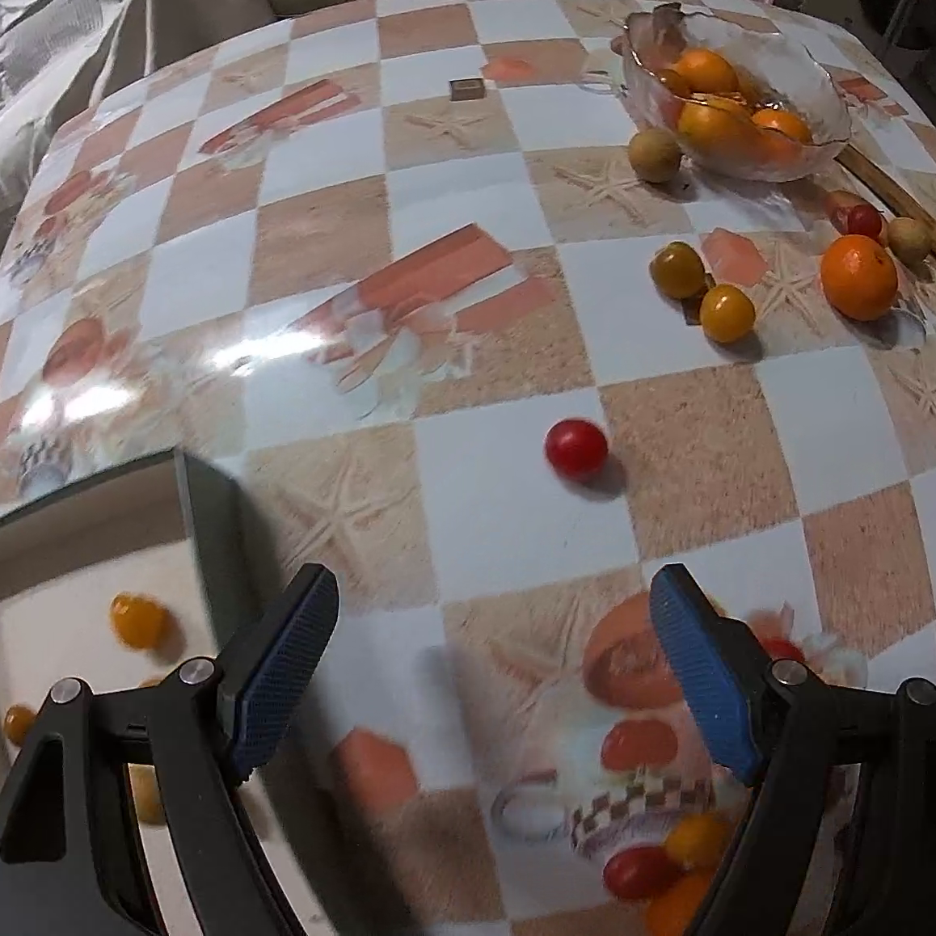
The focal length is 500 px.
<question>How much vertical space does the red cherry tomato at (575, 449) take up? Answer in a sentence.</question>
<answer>I'd say 1.6 cm.</answer>
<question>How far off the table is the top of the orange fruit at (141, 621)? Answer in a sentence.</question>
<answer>It reaches 2.0 cm.</answer>
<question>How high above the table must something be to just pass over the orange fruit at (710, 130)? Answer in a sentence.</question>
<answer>It reaches 4.0 cm.</answer>
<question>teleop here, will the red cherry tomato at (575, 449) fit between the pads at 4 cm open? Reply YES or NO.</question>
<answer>YES</answer>
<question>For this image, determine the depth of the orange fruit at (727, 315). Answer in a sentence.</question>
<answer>It's 16.4 cm away.</answer>
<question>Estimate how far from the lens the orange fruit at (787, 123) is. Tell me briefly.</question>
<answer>About 17.6 cm.</answer>
